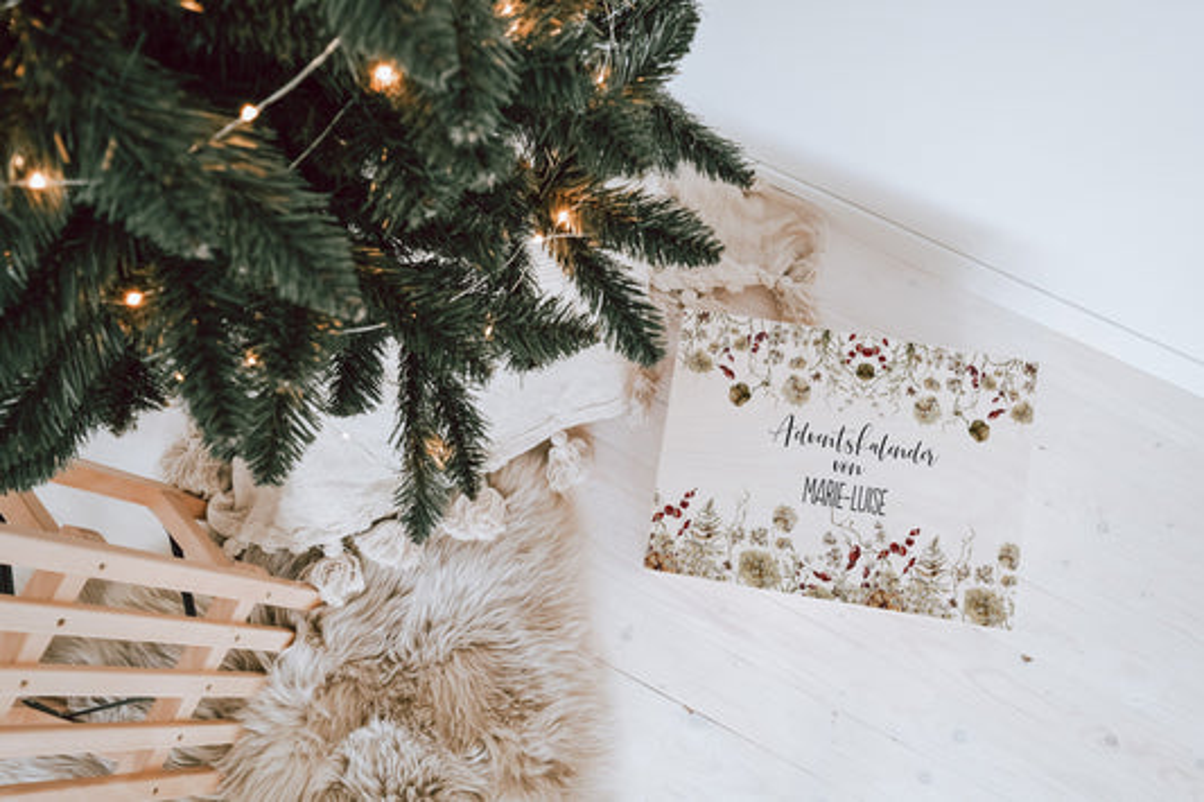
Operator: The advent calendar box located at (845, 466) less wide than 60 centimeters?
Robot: yep
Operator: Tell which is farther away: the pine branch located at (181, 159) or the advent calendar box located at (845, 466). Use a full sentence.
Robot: Of the pine branch located at (181, 159) and the advent calendar box located at (845, 466), the one farther from the camera is the advent calendar box.
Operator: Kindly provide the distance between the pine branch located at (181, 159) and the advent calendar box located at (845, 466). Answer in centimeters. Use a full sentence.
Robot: A string stretched from the pine branch located at (181, 159) to the advent calendar box located at (845, 466) would measure 81.4 centimeters.
